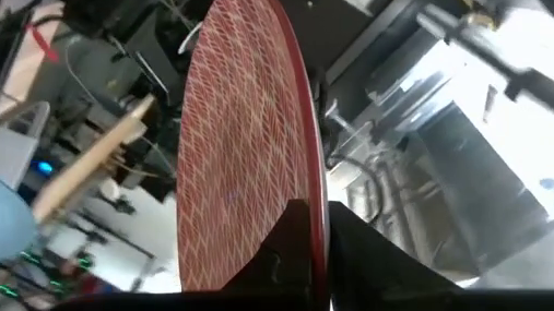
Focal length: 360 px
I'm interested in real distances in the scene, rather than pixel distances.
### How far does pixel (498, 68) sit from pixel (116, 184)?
about 3.47 meters

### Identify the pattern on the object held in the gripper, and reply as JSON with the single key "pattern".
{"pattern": "criss-cross lattice"}

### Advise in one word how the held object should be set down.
Gently

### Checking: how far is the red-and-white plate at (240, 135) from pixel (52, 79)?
about 3.46 meters

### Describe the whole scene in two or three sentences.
A patterned, dish-like object is held upright by dark gripper fingers at the bottom of the view. Behind it is a blurry, tilted room with cables and cluttered equipment on the left and shiny metallic surfaces on the right. Small blue and green lights glow on the left side.

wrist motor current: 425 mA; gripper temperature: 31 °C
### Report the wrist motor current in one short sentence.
The wrist motor current is 425 mA.

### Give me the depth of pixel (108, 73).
about 3.98 meters

